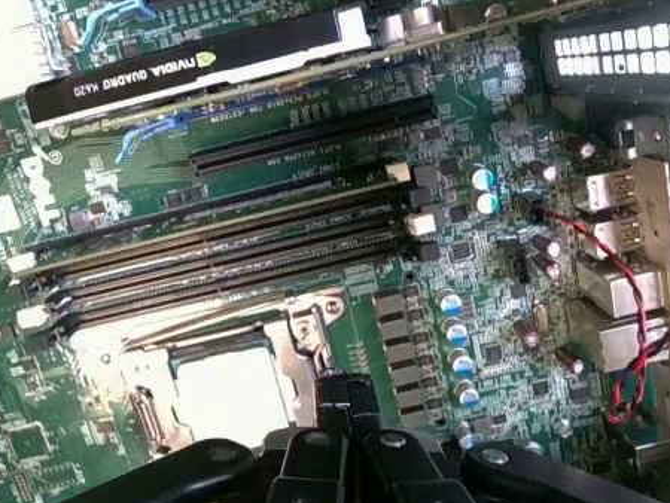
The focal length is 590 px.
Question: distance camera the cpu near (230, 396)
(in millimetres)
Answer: 234 millimetres

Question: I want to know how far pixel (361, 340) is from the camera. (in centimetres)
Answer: 23.8 centimetres

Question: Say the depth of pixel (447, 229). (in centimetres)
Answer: 22.8 centimetres

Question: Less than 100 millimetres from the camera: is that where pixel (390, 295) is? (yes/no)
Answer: no

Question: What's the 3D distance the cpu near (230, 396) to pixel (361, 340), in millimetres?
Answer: 57 millimetres

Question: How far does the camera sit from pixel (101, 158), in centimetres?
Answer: 21.2 centimetres

